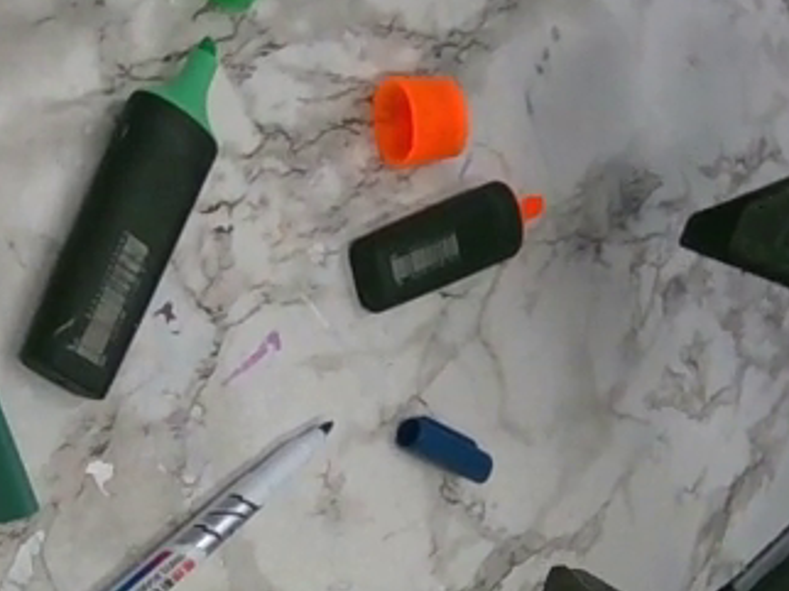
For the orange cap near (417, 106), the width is 3.2 cm.
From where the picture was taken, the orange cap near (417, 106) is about 33.0 cm away.
